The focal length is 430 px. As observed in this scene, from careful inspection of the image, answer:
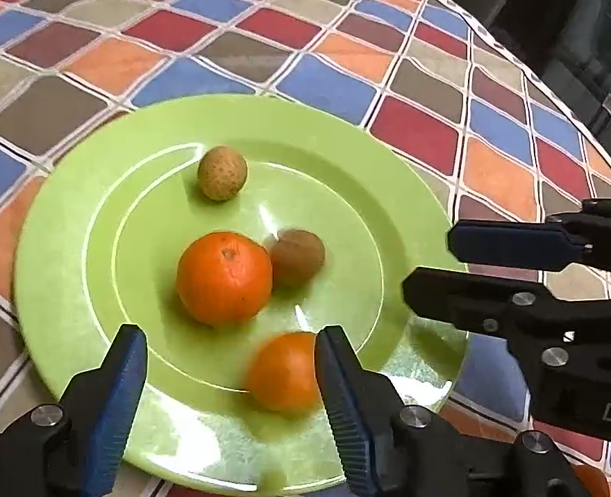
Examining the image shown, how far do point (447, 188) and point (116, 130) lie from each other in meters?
0.214

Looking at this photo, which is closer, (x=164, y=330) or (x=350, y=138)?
(x=164, y=330)

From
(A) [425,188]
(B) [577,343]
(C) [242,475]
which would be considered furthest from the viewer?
(A) [425,188]

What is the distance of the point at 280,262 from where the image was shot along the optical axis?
0.617 feet

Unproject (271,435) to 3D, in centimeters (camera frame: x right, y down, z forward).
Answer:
(-1.1, 7.0, 15.0)

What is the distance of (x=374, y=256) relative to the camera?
0.728 ft

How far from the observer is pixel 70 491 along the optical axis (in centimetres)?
5.8

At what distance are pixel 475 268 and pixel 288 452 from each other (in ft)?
0.514

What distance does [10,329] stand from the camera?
154 millimetres

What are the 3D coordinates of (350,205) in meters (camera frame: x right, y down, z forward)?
(0.025, -0.024, 0.239)

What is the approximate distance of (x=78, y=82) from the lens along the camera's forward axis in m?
0.258

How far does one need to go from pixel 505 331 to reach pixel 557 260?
5.4 cm

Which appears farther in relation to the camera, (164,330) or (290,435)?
(164,330)

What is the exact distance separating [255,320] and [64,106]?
7.65 inches

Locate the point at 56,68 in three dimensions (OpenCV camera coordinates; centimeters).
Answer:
(-18.5, -13.8, 26.4)

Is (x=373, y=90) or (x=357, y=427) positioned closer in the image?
(x=357, y=427)

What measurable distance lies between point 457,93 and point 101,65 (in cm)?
31.5

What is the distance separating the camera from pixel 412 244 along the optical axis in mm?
222

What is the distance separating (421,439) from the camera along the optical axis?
7.5cm

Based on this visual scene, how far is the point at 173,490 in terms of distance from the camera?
0.140 metres

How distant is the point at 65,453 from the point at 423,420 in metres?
0.071

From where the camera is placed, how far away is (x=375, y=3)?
1.536 ft

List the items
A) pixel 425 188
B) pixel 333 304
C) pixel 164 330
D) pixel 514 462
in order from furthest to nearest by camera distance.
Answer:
pixel 425 188, pixel 333 304, pixel 164 330, pixel 514 462
